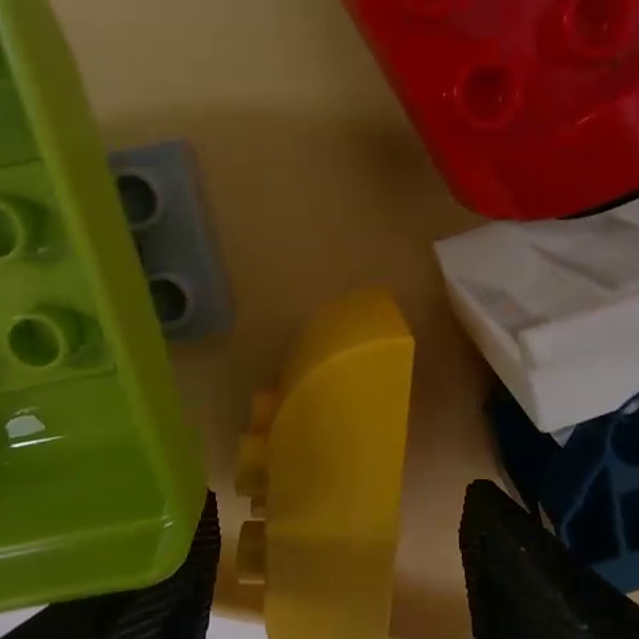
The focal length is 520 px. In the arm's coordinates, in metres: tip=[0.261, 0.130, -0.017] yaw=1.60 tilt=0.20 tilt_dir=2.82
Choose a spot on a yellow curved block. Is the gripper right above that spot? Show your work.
Yellow curved block: pixel (344, 467)
Where the gripper would land: (342, 513)
Offset right in the image ≈ -0.001 m
Offset up in the image ≈ 0.017 m
Image right, in the arm's axes = (cos(yaw), sin(yaw)) = (cos(1.60), sin(1.60)) = (-0.029, 1.000)
Image up, in the arm's axes = (-sin(yaw), cos(yaw)) = (-1.000, -0.029)
Move = offset right * image right + offset up * image up = -0.001 * (-0.029, 1.000) + 0.017 * (-1.000, -0.029) = (-0.017, -0.001) m
New position = tip + move = (0.261, 0.130) + (-0.017, -0.001) = (0.244, 0.129) m
Distance to move = sqrt((-0.017)^2 + (-0.001)^2) = 0.017 m
Lined up (within 0.02 m)? 0.017 < 0.02, so yes
